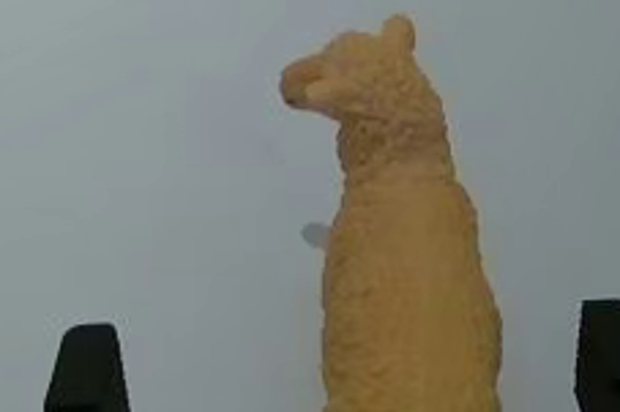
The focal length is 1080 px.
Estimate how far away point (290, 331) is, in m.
0.220
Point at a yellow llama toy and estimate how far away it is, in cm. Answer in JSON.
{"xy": [402, 301], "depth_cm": 16.0}
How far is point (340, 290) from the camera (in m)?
0.167
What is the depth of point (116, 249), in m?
0.227
